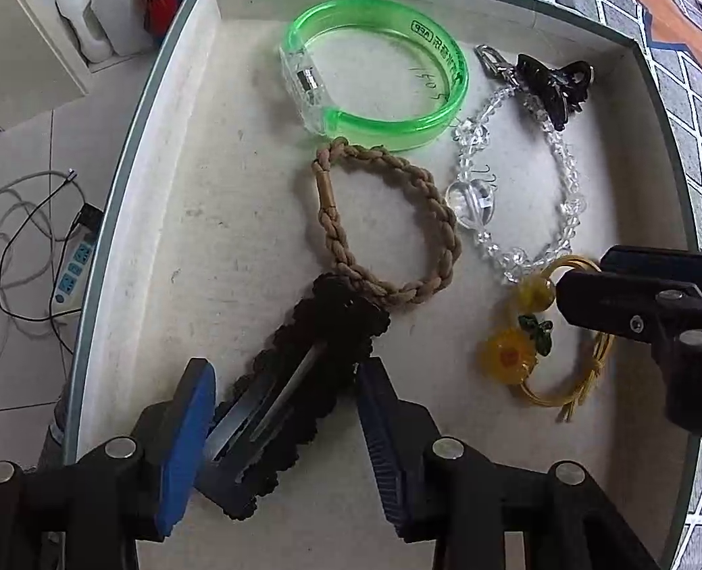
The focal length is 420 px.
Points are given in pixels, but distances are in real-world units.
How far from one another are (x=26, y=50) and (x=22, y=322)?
22.35 inches

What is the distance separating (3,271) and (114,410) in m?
0.84

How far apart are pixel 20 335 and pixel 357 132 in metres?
0.83

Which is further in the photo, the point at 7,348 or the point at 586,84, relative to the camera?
the point at 7,348

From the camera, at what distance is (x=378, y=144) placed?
144 millimetres

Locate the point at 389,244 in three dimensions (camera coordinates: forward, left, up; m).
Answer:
(0.142, -0.013, 0.014)

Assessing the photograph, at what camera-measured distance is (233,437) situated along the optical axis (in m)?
0.12

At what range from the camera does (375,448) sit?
9.5cm

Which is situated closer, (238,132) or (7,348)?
(238,132)

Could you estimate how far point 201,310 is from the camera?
13.4cm

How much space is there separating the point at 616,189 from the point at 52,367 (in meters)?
0.85

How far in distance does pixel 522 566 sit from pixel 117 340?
16.9 centimetres

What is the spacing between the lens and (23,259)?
2.165ft

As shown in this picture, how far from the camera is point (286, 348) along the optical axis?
0.13 metres

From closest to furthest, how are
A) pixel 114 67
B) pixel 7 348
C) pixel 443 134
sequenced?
pixel 443 134 < pixel 7 348 < pixel 114 67

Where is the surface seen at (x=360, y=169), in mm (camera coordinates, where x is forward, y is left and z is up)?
(147, -4, 42)

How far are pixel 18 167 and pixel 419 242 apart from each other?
3.230 feet

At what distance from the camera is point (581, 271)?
130 mm

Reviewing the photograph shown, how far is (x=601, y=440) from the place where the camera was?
0.448ft

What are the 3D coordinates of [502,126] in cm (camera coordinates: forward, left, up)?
(15.9, -6.6, 6.5)

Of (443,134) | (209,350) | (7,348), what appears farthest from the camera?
(7,348)

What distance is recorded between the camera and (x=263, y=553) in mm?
117

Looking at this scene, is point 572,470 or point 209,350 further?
point 209,350
